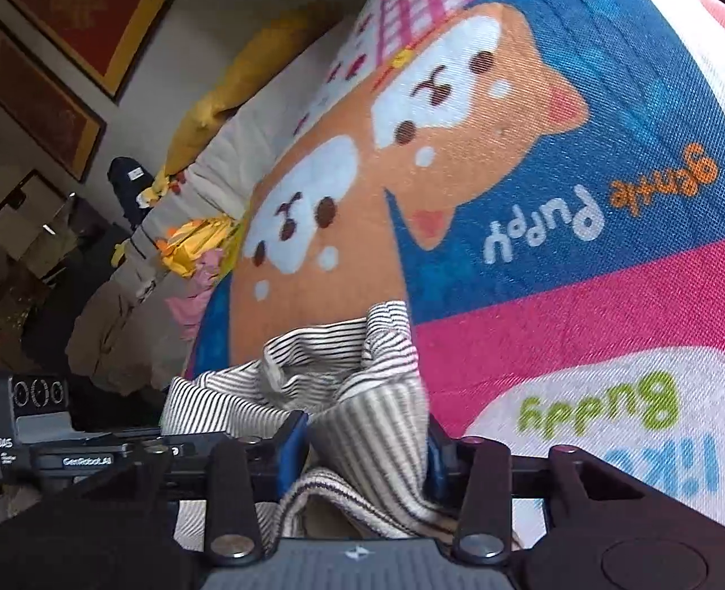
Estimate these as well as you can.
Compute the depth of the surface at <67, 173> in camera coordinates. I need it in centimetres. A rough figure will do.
around 211cm

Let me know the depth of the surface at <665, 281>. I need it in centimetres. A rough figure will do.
around 15cm

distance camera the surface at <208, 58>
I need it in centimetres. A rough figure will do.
around 126cm

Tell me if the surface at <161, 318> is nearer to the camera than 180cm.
yes

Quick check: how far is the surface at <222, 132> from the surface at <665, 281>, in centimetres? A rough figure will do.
around 130cm

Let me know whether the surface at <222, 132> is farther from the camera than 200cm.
no

